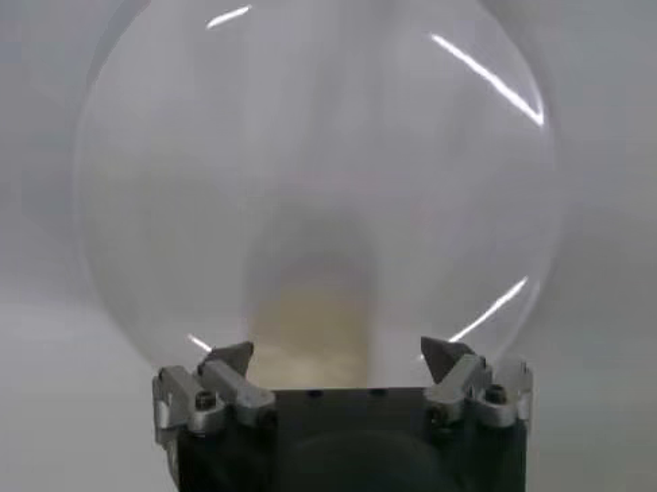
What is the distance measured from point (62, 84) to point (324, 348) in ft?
0.82

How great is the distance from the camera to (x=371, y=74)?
1.008 ft

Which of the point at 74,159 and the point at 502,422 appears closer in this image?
the point at 502,422

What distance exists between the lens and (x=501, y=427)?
0.475 ft

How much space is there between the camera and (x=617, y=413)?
1.058 feet

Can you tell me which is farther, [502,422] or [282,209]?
[282,209]

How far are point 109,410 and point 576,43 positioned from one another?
0.42 meters

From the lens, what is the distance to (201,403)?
149mm

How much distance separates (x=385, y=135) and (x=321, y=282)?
11.0cm

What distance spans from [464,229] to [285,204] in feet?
0.41

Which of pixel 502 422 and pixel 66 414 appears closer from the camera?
pixel 502 422

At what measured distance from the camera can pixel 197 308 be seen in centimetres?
30.1

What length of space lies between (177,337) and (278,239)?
0.10 m

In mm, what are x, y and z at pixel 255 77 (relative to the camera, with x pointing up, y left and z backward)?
(113, 49, -301)

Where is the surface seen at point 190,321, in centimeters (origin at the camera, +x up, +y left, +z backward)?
(-5.1, 9.3, -30.0)

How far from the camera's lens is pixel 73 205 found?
0.28 m

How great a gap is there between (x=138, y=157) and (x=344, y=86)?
145 mm

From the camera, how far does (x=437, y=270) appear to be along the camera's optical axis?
313 millimetres

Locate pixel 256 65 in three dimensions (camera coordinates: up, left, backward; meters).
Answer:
(0.121, 0.048, -0.300)

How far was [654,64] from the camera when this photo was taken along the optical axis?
32.7 centimetres

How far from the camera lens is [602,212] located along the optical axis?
0.32 meters
